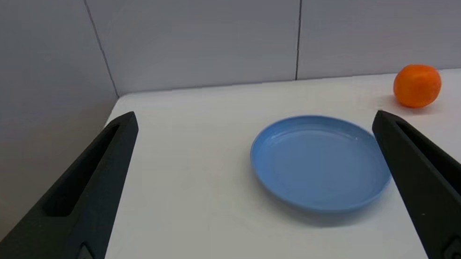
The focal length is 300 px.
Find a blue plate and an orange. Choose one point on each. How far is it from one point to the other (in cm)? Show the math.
Blue plate: pixel (320, 168), depth ≈ 45.1 cm
Orange: pixel (417, 85), depth ≈ 52.1 cm
Difference in the image plane ≈ 23.1 cm
Depth difference = 52.1 - 45.1 = 7.0 cm
Distance = √(difference in the image plane² + depth difference²) = √(23.1² + 7.0²) = 24.1 cm
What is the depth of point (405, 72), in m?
0.537
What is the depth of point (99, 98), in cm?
68.5
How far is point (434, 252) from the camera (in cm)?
8.4
